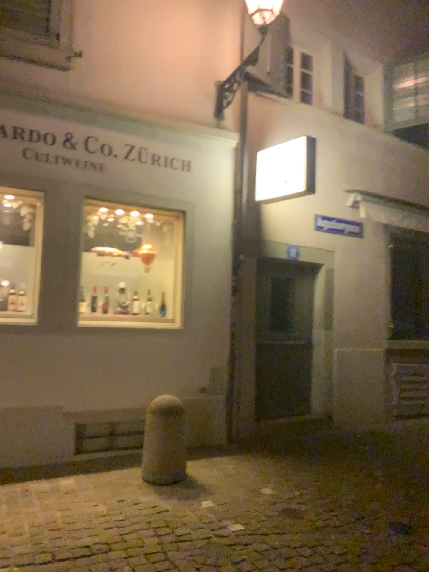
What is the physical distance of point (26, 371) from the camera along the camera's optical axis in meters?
4.34

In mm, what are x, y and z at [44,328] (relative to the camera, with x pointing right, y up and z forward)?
(-1573, -454, 4473)

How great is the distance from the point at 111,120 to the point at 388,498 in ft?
14.0

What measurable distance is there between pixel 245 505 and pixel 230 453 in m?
1.24

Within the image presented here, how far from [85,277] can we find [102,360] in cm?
84

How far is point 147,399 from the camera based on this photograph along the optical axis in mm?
4836

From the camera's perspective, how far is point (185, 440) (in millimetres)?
4879

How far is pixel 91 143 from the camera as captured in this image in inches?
186

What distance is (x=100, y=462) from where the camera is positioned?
4.45 m

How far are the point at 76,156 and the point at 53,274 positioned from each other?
1164 mm

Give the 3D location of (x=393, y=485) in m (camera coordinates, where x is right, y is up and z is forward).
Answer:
(1.56, -1.79, 4.18)

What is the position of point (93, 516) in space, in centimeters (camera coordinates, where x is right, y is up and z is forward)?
(-84, -165, 335)

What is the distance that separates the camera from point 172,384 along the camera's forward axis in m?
4.95

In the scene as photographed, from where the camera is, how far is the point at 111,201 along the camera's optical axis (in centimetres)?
481

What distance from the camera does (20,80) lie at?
4.34 meters

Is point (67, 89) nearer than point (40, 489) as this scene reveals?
No

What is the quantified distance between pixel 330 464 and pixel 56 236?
341 centimetres

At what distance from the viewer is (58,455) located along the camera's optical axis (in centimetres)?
443

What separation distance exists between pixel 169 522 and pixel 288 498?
1.02 metres
